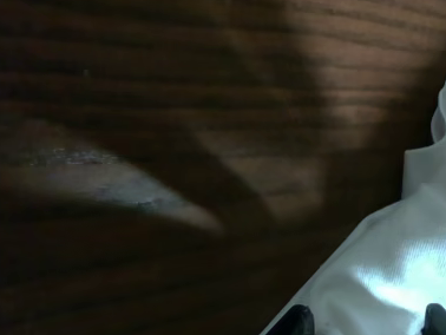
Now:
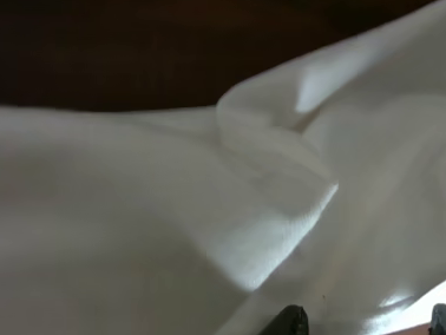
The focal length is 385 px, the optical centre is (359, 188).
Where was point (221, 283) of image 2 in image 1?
out of view
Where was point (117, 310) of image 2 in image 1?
out of view
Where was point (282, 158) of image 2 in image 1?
out of view
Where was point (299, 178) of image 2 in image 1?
out of view
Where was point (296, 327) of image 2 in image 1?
on the gripper
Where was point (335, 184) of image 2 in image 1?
out of view
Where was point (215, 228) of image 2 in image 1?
out of view
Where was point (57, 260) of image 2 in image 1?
out of view
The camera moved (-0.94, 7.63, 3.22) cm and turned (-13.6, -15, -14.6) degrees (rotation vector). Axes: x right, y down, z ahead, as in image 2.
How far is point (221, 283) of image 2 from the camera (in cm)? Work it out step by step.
Match in image 1: out of view, so can't triangulate
Estimated depth ≈ 14.1 cm
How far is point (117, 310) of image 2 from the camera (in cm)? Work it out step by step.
Match in image 1: out of view, so can't triangulate
Estimated depth ≈ 13.5 cm
